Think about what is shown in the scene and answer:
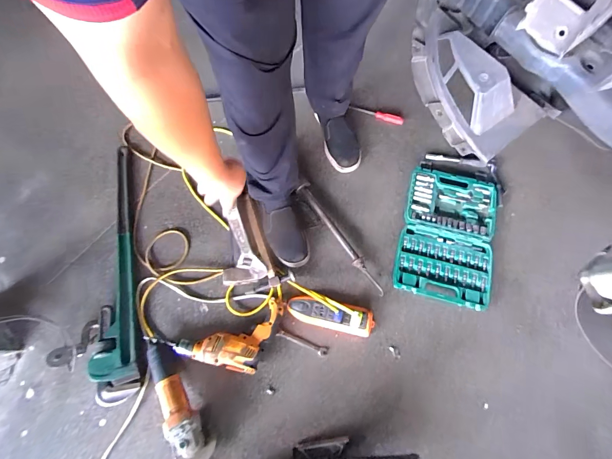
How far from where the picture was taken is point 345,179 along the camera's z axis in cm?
103.5

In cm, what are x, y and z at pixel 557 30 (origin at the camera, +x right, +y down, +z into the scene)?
(45.4, -36.2, 62.2)

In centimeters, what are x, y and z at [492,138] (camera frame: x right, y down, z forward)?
(37.6, -18.5, 68.8)

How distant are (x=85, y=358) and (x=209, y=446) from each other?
0.394m

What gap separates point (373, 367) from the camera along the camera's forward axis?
869 millimetres

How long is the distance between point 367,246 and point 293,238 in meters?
0.223

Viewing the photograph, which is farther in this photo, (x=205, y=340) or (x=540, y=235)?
(x=540, y=235)

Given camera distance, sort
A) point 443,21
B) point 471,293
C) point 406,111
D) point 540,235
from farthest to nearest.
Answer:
1. point 406,111
2. point 540,235
3. point 471,293
4. point 443,21

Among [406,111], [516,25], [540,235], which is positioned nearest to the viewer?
[516,25]

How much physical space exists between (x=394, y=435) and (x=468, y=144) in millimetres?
699

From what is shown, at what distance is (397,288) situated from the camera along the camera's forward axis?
3.031ft

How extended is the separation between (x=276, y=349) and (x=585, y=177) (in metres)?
1.035

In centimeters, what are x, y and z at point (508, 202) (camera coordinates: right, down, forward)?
(62.8, -8.3, 106.5)

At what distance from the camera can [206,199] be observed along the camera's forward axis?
2.144ft

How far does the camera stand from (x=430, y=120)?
112.9cm

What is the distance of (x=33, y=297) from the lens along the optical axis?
0.898m

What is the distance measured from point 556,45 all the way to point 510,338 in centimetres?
69.9

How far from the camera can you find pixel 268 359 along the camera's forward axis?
2.830 feet

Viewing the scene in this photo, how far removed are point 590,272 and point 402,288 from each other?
420 mm

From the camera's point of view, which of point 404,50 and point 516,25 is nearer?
point 516,25

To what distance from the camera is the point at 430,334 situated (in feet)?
2.979

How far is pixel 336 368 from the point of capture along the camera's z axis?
34.01 inches
